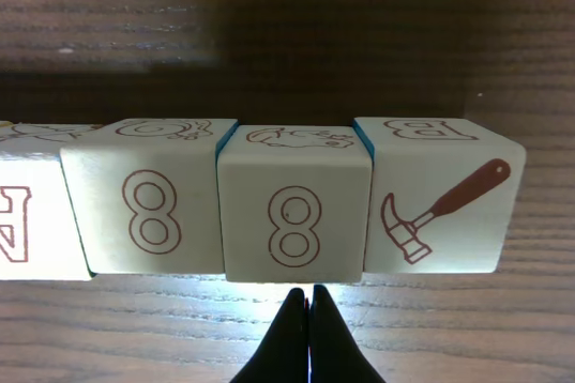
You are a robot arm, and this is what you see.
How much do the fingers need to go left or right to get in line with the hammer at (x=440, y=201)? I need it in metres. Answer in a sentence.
Measured sideways from the fingers, the position of the hammer at (x=440, y=201) is 0.029 m right.
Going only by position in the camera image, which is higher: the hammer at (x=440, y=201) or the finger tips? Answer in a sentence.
The hammer at (x=440, y=201) is higher in the camera image.
